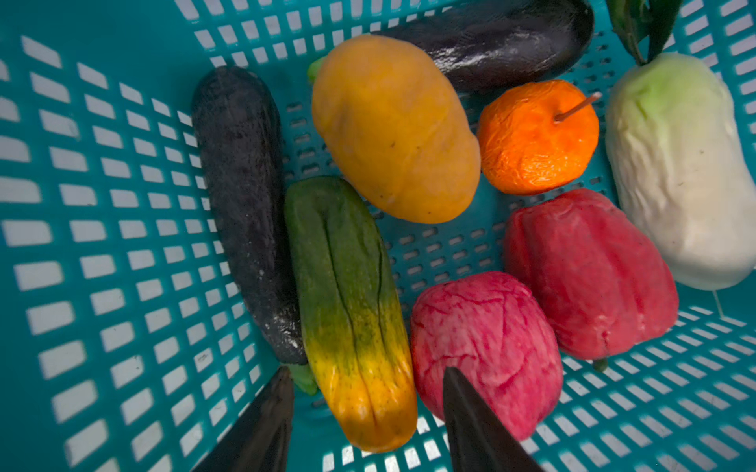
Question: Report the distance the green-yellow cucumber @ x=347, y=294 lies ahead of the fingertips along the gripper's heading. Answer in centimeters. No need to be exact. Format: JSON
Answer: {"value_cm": 3}

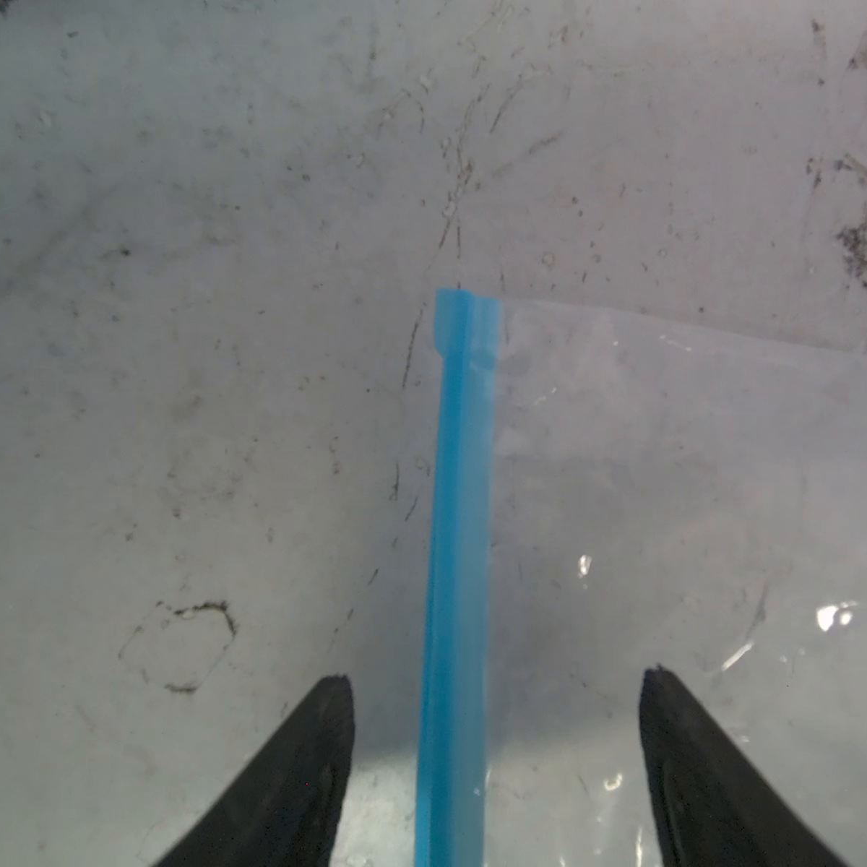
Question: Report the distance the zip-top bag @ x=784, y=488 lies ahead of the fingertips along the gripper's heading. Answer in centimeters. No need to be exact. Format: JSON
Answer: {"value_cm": 5}

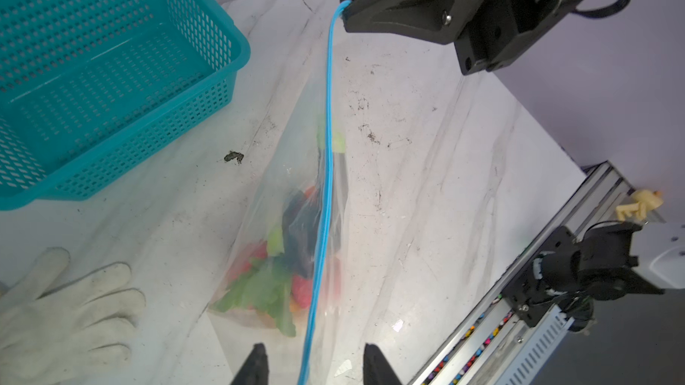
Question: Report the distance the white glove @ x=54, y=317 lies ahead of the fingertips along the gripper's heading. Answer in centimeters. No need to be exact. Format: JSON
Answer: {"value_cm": 18}

